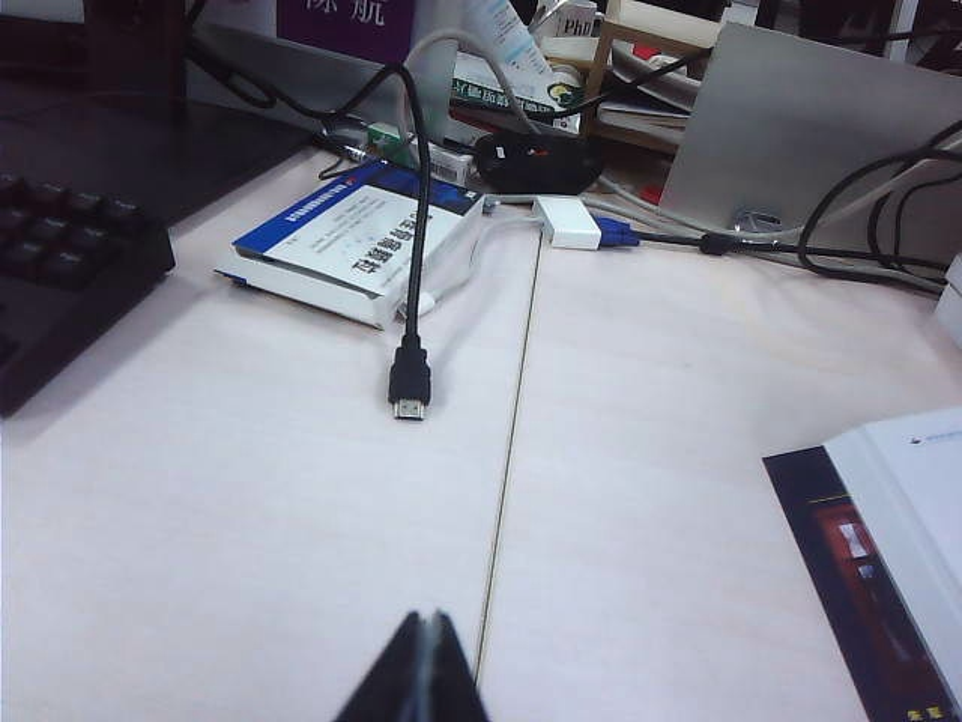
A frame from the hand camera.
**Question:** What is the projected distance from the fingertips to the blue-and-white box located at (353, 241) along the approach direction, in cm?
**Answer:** Estimated 34.6cm.

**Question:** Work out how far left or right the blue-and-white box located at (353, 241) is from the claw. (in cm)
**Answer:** For the blue-and-white box located at (353, 241): 8.2cm to the left.

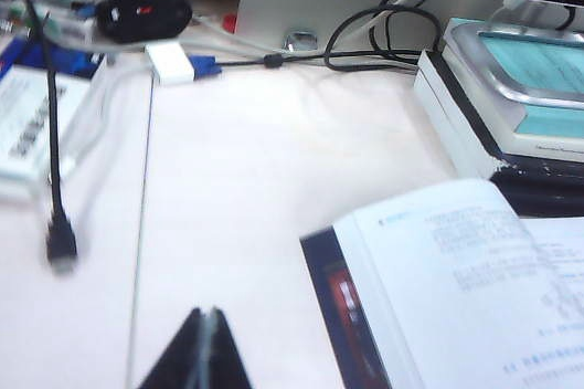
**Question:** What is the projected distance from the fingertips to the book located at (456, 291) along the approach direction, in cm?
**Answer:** Estimated 18.9cm.

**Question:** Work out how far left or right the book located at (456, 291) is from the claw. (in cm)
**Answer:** For the book located at (456, 291): 14.8cm to the right.

